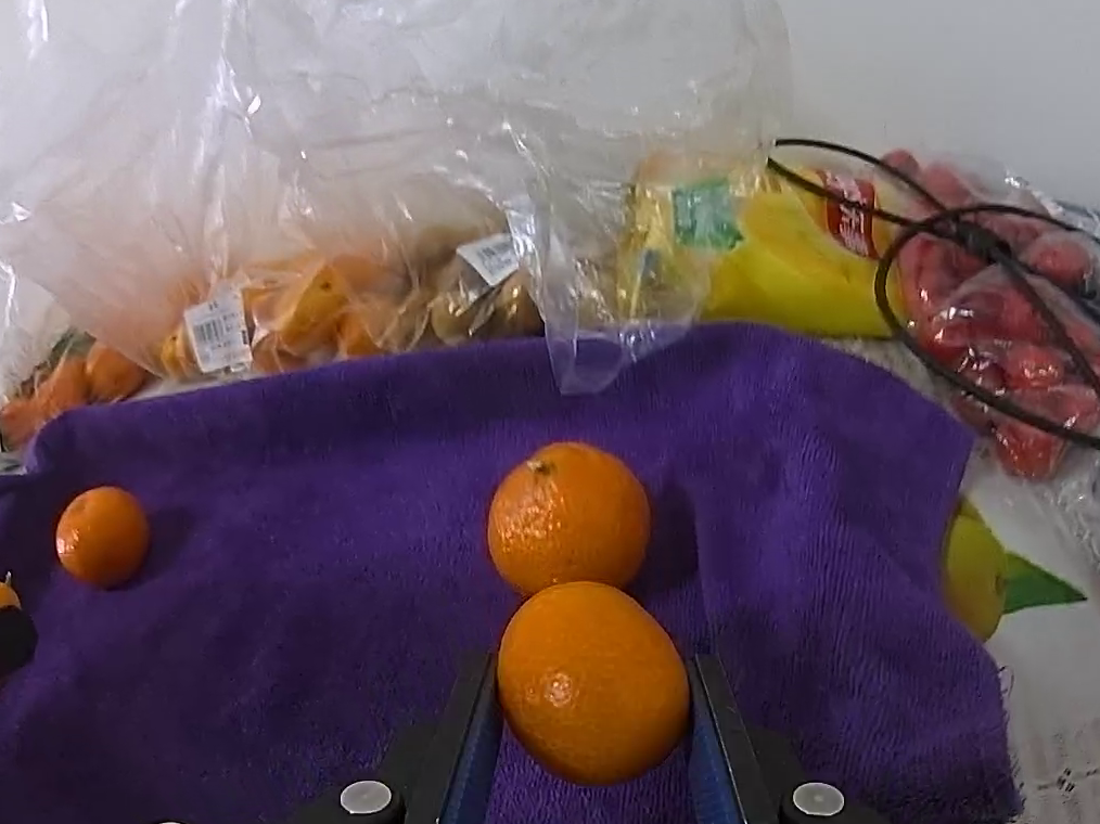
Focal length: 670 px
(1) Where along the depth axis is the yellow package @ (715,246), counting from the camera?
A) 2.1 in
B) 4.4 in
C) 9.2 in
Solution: C
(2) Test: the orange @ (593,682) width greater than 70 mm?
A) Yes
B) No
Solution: B
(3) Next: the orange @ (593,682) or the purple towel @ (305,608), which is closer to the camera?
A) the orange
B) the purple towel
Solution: A
